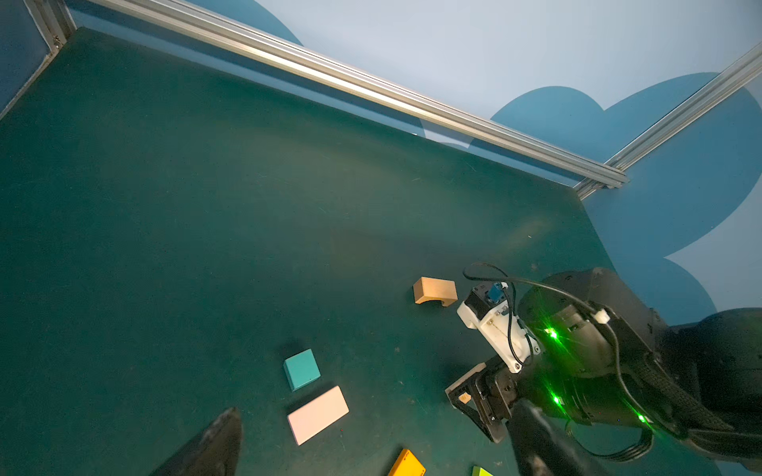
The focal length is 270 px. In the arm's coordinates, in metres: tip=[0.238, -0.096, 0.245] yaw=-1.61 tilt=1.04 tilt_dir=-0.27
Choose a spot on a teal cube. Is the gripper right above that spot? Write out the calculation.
Teal cube: at (300, 365)
Going straight down, the gripper lands at: (293, 428)
Gap right in the image ≈ -0.003 m
Gap up in the image ≈ 0.053 m
Image right, in the arm's axes = (cos(yaw), sin(yaw)) = (cos(-1.61), sin(-1.61)) = (-0.039, -0.999)
Image up, in the arm's axes = (-sin(yaw), cos(yaw)) = (0.999, -0.039)
Move = gap right × image right + gap up × image up = -0.003 × (-0.039, -0.999) + 0.053 × (0.999, -0.039) = (0.053, 0.001) m
Goal = tip + move = (0.238, -0.096) + (0.053, 0.001) = (0.291, -0.095) m
Distance to move = √(0.053² + 0.001²) = 0.053 m
Lined up (within 0.02 m)? 0.053 ≥ 0.02, so no
